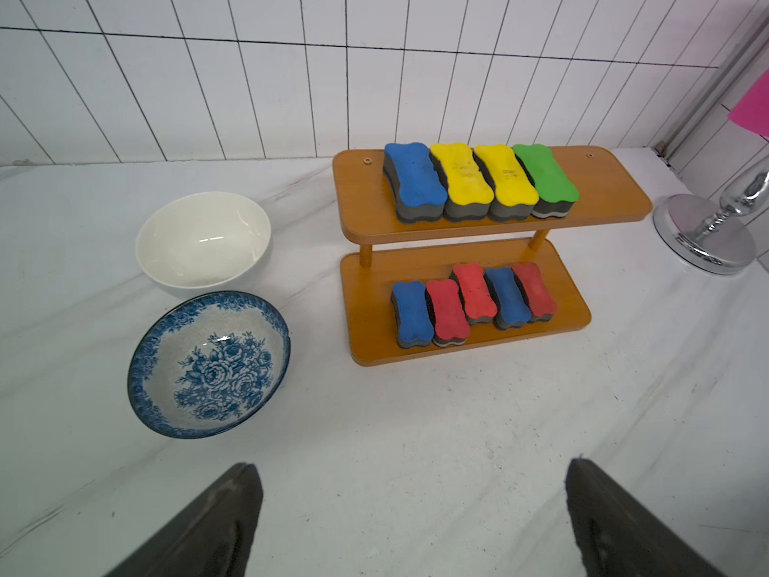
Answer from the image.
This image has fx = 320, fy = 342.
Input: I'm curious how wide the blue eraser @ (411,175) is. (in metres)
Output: around 0.037 m
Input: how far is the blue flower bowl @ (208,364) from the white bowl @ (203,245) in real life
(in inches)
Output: around 5.2 in
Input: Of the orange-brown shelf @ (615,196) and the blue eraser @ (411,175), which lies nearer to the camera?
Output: the blue eraser
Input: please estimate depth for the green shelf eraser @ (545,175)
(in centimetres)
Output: around 27.6 cm
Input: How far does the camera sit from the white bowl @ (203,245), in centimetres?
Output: around 35.8 cm
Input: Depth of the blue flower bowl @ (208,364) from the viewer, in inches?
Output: around 11.9 in
